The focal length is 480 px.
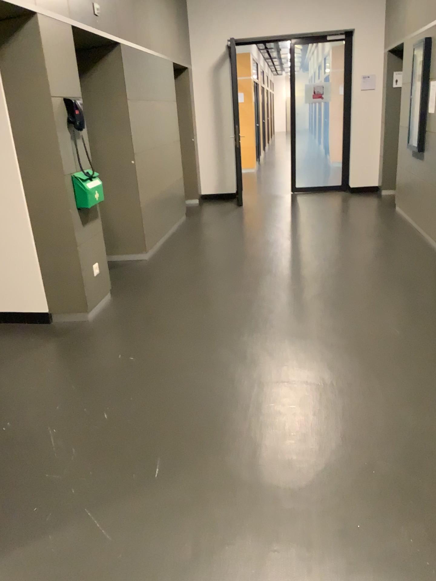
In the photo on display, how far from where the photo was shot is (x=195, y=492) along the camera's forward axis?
193 cm

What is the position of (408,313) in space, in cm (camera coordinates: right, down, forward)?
(134, 20, 339)

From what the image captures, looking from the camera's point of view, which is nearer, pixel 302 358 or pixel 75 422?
pixel 75 422

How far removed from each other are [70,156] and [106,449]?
2094 mm

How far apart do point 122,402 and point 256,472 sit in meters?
0.89

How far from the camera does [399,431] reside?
86.7 inches

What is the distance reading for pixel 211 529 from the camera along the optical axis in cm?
175

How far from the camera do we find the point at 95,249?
3836mm

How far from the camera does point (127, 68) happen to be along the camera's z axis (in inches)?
183

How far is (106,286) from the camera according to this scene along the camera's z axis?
4.07 metres

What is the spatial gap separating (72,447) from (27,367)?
95 centimetres

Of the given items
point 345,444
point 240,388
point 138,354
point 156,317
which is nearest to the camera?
point 345,444

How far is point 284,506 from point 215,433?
54 centimetres

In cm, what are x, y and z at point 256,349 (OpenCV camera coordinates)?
(25, 41, 304)

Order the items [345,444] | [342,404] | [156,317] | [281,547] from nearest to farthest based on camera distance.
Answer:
[281,547] < [345,444] < [342,404] < [156,317]

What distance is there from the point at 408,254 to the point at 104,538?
3843 millimetres

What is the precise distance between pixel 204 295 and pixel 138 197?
58.8 inches

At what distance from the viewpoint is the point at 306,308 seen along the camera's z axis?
11.8ft

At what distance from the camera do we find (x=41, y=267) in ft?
11.7

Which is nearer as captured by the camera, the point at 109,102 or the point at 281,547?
the point at 281,547

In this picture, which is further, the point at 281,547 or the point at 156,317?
the point at 156,317

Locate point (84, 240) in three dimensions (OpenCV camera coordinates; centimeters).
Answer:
(-101, -33, 366)

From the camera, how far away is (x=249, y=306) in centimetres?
370
